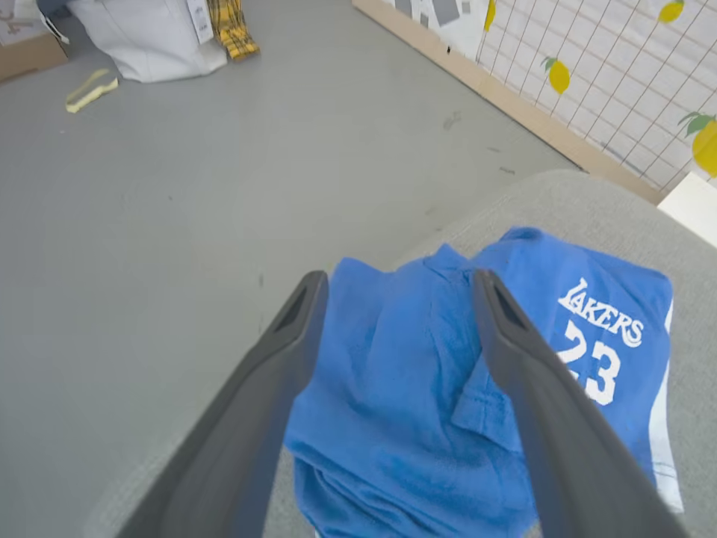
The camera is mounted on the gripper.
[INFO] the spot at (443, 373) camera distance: 17.2 cm
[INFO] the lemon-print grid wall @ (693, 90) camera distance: 57.3 cm
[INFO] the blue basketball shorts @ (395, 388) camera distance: 17.1 cm
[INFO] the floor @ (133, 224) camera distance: 72.5 cm
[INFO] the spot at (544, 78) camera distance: 78.5 cm
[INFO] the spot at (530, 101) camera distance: 84.4 cm
